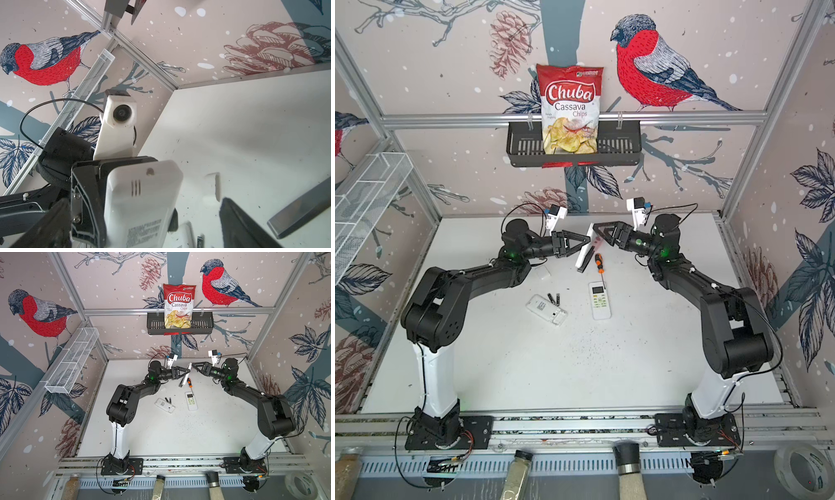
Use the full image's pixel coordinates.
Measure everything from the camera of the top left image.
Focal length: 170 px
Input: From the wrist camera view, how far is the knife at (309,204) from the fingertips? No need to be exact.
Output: roughly 25 centimeters
